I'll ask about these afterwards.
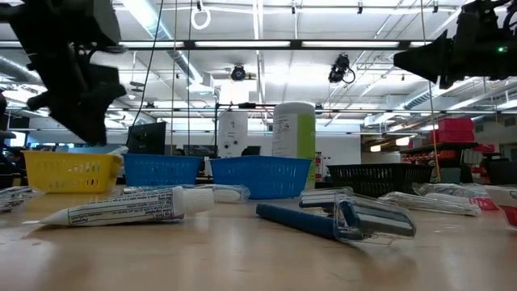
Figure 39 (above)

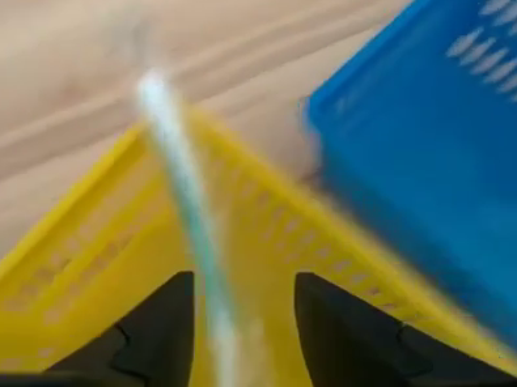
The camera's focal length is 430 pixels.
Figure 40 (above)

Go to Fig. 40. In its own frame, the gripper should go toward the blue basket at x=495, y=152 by 5 inches right and 1 inch up.
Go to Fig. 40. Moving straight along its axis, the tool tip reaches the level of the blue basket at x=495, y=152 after 4 inches.
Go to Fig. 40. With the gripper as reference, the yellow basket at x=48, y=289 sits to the left.
